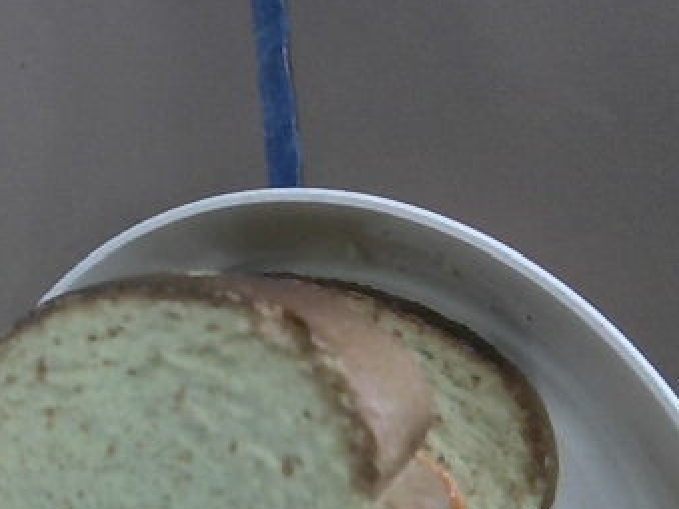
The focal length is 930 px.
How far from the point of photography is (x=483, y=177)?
0.731 feet

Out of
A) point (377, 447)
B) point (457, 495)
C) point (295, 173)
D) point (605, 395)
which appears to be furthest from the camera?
point (295, 173)

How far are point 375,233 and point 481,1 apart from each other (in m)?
0.06

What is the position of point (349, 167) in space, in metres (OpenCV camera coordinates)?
(0.002, -0.022, 0.235)

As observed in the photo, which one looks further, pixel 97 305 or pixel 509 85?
pixel 509 85

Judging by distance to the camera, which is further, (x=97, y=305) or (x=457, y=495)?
(x=457, y=495)

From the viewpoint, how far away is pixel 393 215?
20.3 cm

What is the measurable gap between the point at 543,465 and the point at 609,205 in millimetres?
61

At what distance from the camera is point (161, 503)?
0.468 ft

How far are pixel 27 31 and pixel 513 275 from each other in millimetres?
164

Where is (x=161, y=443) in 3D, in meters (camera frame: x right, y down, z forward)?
(-0.028, 0.030, 0.143)

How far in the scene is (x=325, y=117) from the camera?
23.8 cm

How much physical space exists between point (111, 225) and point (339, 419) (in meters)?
0.15

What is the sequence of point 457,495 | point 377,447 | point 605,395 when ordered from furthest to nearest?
point 605,395
point 457,495
point 377,447

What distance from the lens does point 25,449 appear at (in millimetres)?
153

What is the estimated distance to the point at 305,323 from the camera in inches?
5.42

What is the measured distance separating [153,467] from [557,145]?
12.3 centimetres

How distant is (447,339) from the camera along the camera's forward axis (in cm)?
20.1

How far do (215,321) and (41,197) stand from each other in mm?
149

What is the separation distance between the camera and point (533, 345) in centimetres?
21.1

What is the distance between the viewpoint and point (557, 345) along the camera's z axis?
0.682 ft

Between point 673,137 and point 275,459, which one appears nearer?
point 275,459

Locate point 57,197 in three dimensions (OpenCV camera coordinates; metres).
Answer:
(-0.082, -0.017, 0.267)
